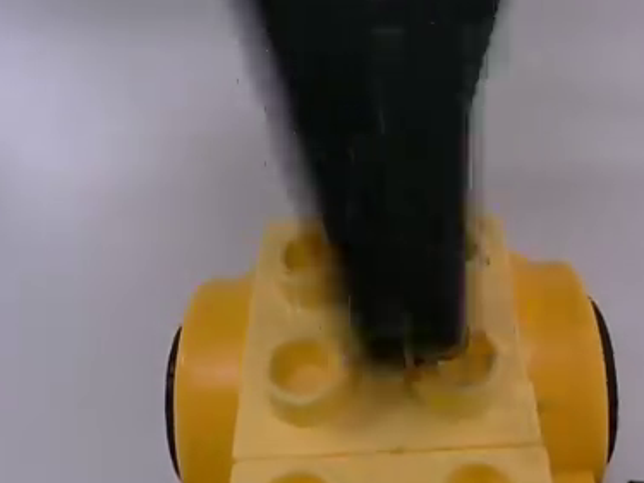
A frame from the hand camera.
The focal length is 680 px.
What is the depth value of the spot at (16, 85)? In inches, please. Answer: 8.3 in.
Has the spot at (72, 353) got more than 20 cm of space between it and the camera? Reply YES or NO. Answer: NO.
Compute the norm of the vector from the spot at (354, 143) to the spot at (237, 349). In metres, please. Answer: 0.038 m.
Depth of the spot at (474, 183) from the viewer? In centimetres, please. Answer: 15.4 cm.
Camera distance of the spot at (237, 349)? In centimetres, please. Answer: 8.7 cm.
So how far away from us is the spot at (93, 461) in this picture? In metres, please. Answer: 0.116 m.
